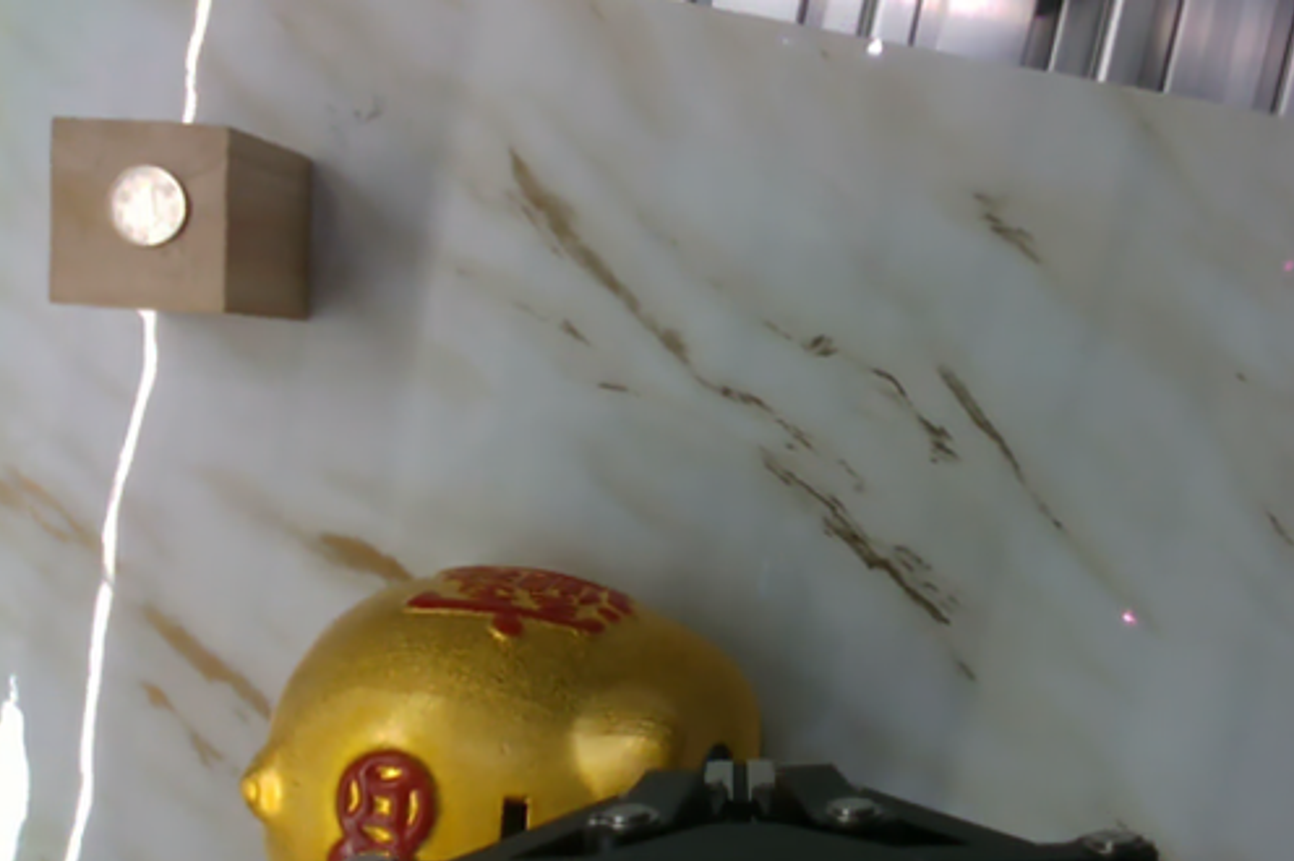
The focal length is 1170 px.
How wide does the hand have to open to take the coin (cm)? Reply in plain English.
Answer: The real width of the coin is roughly 2.4cm.
